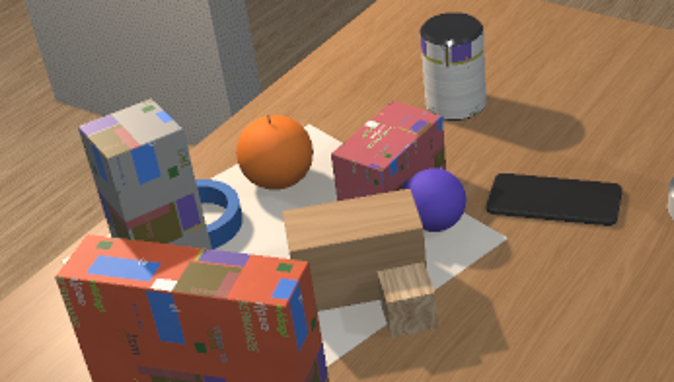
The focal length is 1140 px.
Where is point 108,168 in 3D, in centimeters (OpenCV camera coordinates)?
(-19.6, -1.9, 101.7)

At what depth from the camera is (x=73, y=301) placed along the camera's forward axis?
3.273 feet

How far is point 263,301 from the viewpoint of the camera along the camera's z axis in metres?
0.929

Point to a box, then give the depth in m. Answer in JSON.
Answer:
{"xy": [197, 328], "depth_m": 0.970}

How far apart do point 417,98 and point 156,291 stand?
0.557 m

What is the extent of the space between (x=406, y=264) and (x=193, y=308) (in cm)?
23.9

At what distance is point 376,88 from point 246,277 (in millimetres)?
543

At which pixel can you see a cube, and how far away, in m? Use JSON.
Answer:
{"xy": [408, 299], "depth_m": 1.060}

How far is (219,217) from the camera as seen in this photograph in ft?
4.157

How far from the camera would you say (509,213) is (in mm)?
1208

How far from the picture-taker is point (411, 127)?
1230mm

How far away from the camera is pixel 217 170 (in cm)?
133.9

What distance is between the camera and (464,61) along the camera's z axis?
1316mm

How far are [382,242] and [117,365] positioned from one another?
0.263m

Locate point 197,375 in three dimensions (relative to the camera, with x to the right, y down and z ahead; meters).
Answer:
(-0.120, 0.160, 1.009)

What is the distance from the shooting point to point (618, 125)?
1.323 m

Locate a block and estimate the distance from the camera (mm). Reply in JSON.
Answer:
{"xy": [355, 244], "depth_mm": 1084}
